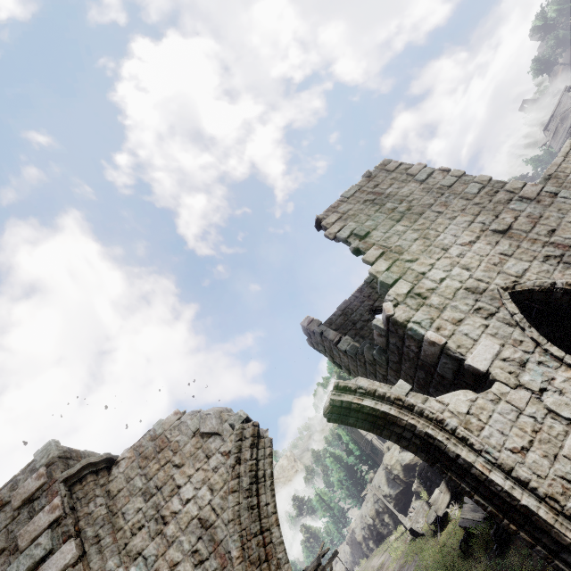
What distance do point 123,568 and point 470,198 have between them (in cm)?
1152

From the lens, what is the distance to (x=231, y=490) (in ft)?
16.2

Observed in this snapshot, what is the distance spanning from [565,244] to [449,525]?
65.6 ft

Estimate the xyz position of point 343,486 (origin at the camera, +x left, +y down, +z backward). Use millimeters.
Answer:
(-13535, 46597, -66125)

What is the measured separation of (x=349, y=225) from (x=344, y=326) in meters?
5.68

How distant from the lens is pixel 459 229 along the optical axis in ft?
25.4

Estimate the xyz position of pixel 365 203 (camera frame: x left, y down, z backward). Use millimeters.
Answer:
(-2657, -2716, -9500)

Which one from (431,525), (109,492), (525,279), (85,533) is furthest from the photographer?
(431,525)

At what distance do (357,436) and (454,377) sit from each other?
4299 cm

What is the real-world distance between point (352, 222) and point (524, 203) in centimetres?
454

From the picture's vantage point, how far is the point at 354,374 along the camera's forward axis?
1148 centimetres

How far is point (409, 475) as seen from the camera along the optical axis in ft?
102

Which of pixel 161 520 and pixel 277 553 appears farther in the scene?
pixel 161 520

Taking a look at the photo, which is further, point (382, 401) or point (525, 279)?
point (525, 279)

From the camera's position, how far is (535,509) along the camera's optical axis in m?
3.97

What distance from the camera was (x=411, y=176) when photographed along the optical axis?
983 centimetres

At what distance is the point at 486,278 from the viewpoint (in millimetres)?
6586

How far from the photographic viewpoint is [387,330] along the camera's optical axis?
23.1 ft

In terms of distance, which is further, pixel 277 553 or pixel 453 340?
pixel 453 340

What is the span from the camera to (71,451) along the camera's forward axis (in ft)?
21.5

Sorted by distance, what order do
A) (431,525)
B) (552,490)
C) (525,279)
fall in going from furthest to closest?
(431,525), (525,279), (552,490)

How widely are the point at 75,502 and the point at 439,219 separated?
10707 millimetres

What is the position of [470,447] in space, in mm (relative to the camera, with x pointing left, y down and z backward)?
(-2981, 2608, -4598)
